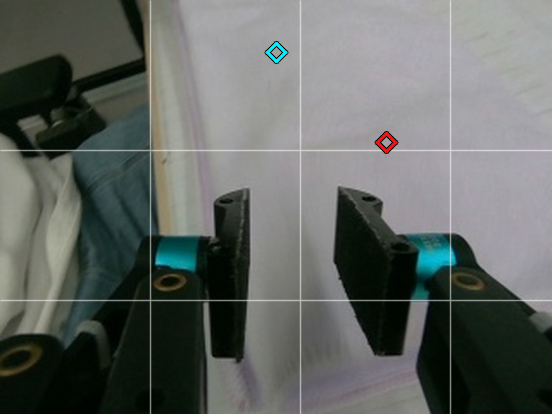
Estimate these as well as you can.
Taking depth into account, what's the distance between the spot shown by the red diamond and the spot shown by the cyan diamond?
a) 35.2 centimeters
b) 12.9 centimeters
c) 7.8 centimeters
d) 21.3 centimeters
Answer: b
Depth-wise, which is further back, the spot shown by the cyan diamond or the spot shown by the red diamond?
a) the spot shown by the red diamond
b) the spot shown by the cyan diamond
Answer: b
